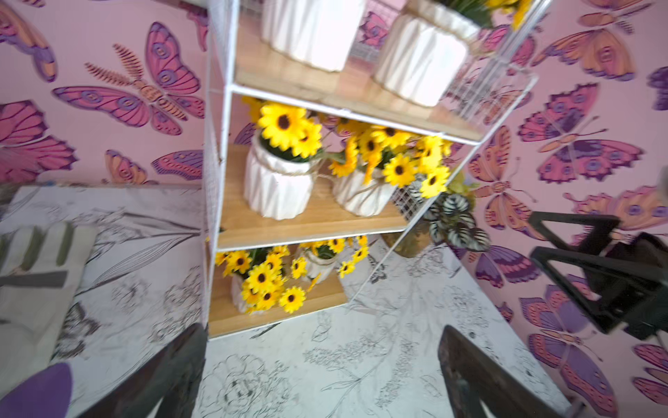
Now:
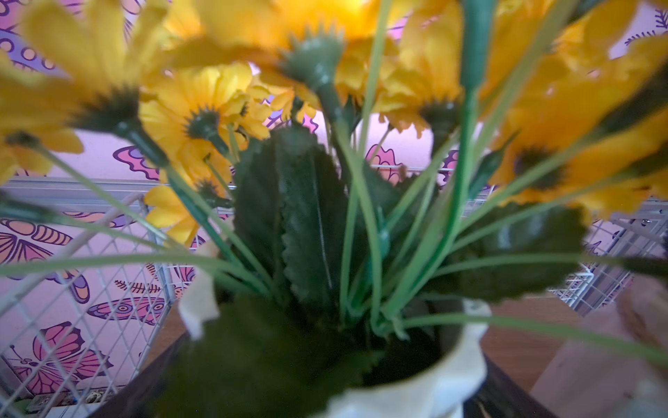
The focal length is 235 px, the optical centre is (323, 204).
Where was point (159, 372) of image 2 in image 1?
on the gripper
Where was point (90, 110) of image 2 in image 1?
out of view
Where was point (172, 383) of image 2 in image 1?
moved
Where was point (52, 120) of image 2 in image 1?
out of view
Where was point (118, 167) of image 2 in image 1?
out of view
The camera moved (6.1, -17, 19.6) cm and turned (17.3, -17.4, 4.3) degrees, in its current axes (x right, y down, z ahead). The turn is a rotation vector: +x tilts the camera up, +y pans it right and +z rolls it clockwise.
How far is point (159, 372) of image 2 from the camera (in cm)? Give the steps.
Same point in image 1: it moves with the camera, so can't triangulate
Estimated depth ≈ 6.8 cm
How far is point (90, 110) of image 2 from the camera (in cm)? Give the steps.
Same point in image 1: out of view, so can't triangulate
Estimated depth ≈ 6.8 cm
